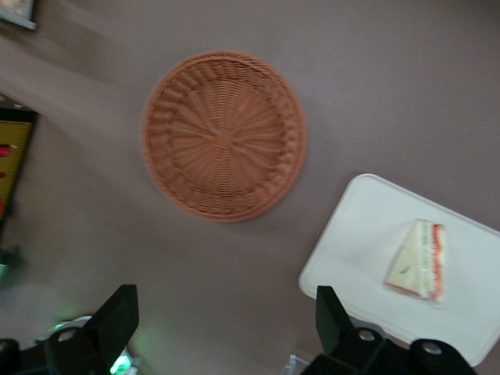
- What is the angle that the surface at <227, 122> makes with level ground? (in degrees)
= 1
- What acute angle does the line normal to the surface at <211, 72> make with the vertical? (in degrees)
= 57
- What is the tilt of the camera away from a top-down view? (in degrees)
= 12
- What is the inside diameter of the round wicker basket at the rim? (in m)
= 0.275
